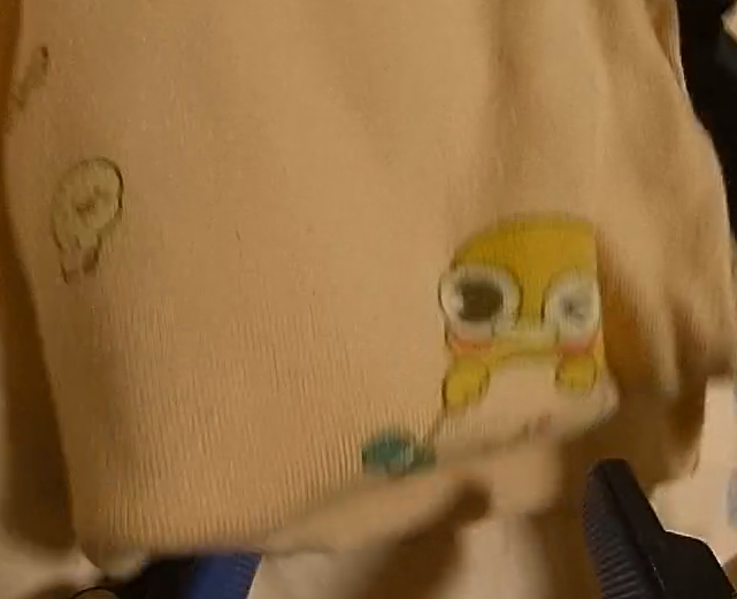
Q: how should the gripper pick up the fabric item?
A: pinch a fold of it gently near the edge and lift slowly so it doesn't snag or stretch.
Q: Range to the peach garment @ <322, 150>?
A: Approximately 87 millimetres
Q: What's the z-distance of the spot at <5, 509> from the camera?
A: Approximately 83 millimetres
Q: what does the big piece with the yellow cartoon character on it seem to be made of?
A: soft ribbed knit fabric
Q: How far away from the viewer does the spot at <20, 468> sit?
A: Approximately 87 millimetres
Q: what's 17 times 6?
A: 102
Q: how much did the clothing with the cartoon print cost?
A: can't tell from the photo
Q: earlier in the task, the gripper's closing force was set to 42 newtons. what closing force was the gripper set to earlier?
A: 42 newtons
